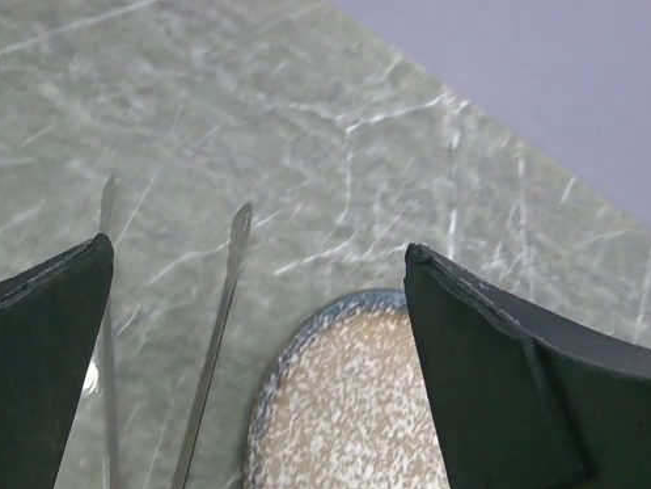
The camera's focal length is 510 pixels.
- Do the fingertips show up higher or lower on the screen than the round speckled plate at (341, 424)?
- Higher.
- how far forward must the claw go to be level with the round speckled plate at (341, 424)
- 3 centimeters.
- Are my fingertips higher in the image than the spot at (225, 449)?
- Yes.
